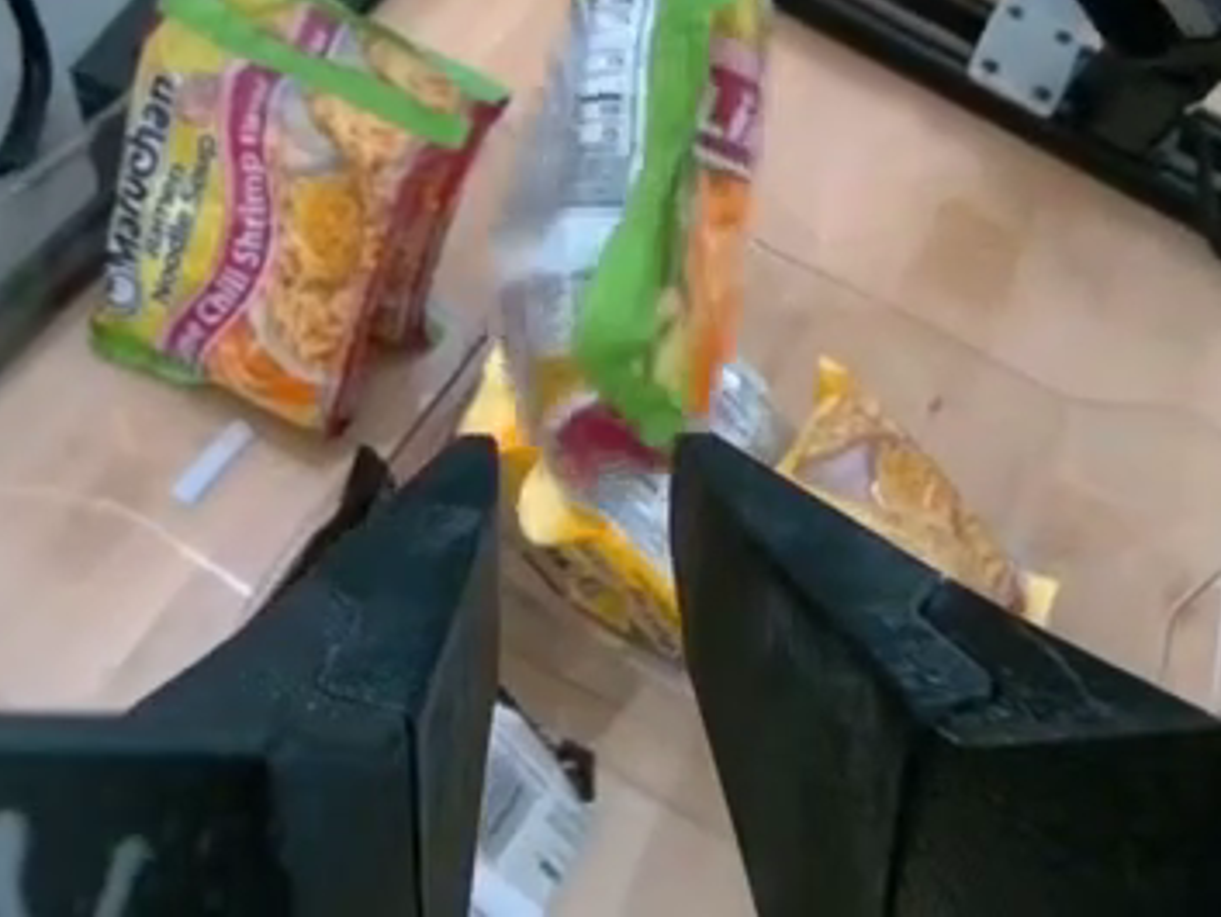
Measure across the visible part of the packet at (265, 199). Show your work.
Real size: about 14.6 cm
Edge pixels: (201, 383), (329, 17)
Size in the image = sqrt((329 - 201)^2 + (383 - 17)^2) = 388 px
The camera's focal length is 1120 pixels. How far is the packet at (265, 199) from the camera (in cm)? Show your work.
Distance = focal length * real size / size in the image = 1120 * 14.6 / 388 = 42.1 cm
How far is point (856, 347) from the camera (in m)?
0.511
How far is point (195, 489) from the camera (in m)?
0.425
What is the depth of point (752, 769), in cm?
8.6
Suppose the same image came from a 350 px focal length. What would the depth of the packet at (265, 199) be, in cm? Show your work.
Distance = focal length * real size / size in the image = 350 * 14.6 / 388 = 13.2 cm
